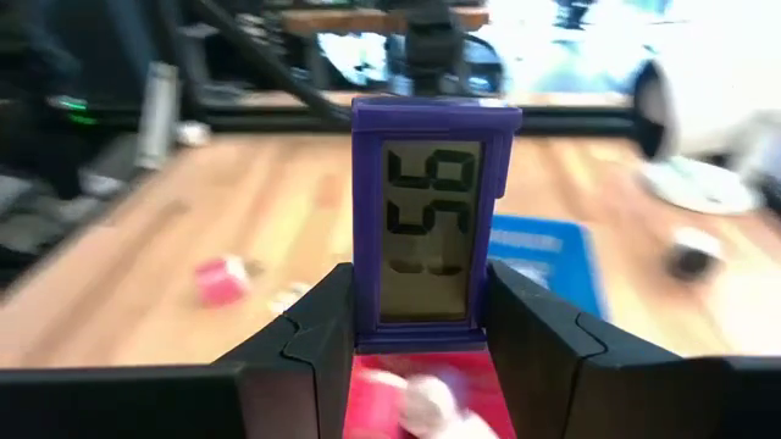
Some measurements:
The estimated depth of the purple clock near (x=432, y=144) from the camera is 84 mm.
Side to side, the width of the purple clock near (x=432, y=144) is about 30 mm.
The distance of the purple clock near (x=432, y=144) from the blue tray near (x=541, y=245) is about 271 mm.
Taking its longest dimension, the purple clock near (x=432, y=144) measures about 59 mm.
